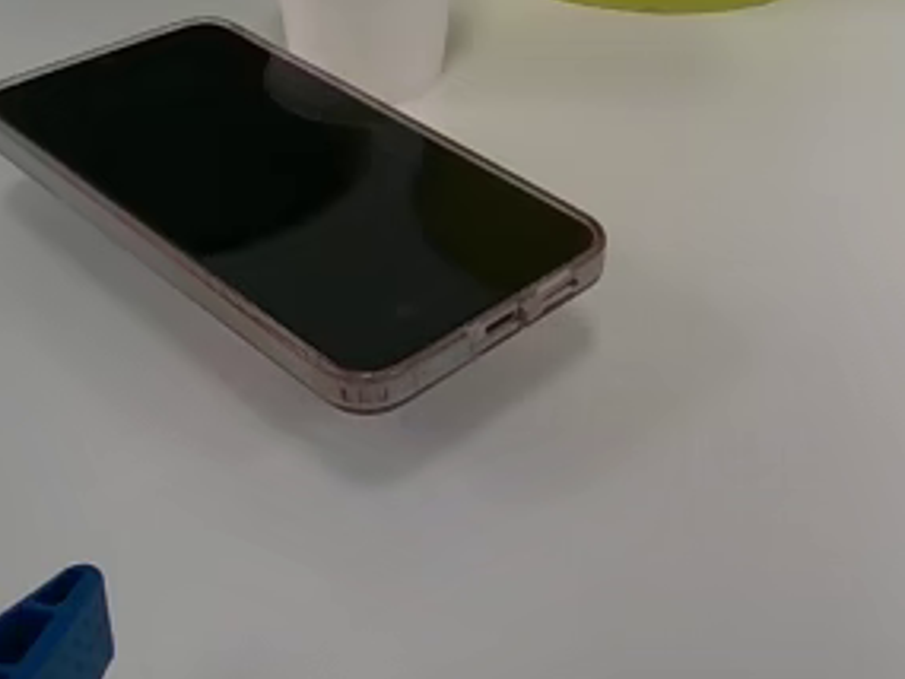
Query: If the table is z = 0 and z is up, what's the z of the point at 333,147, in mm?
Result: 38 millimetres
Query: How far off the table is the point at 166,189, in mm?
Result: 37 millimetres
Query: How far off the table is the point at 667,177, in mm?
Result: 0 millimetres
